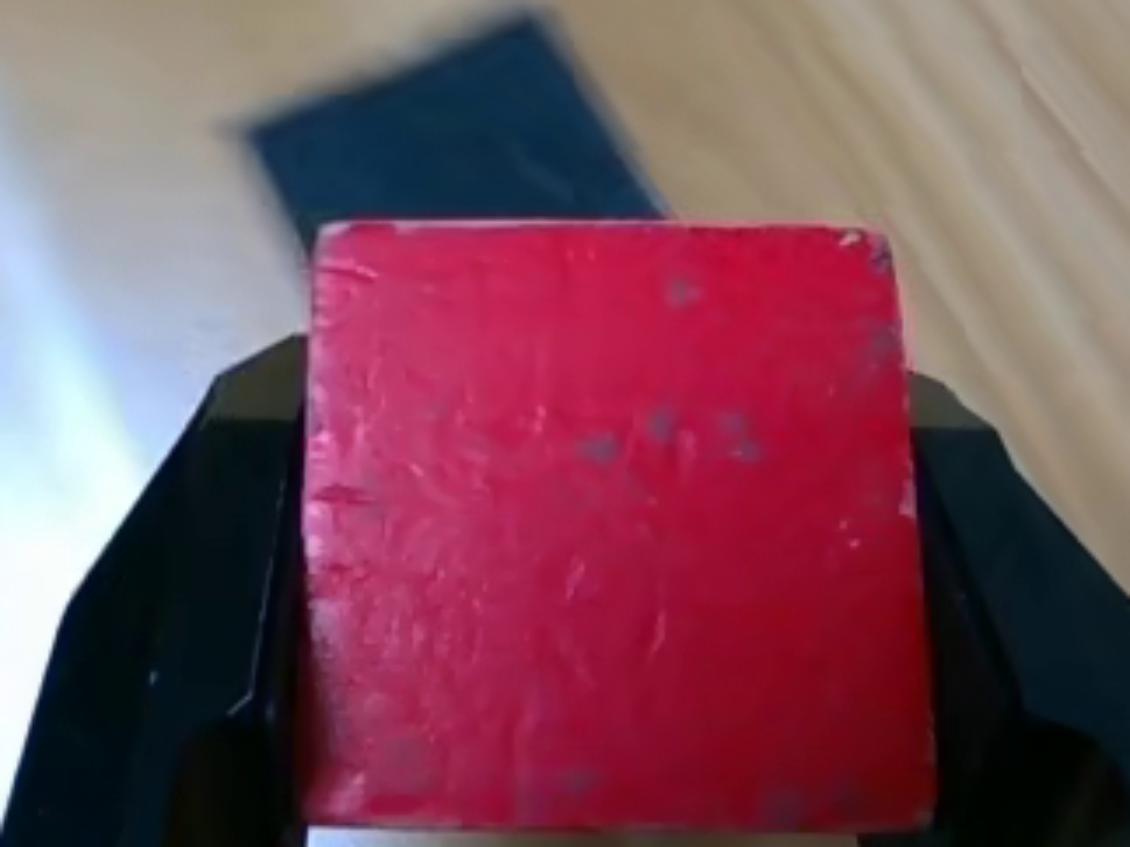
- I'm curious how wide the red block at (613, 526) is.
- About 4.3 cm.
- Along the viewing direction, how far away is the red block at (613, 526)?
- Maybe 9.7 cm.
